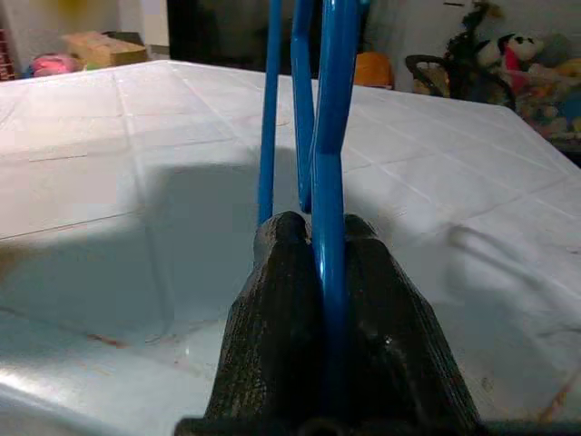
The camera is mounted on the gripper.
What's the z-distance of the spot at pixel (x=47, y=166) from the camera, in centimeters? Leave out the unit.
28.2

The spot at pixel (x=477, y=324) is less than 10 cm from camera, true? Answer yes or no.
no

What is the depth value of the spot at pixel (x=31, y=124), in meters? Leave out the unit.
0.354

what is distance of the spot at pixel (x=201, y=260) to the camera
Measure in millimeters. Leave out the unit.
203

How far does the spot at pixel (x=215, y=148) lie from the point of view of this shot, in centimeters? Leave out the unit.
34.8

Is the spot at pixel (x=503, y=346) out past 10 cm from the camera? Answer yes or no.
yes

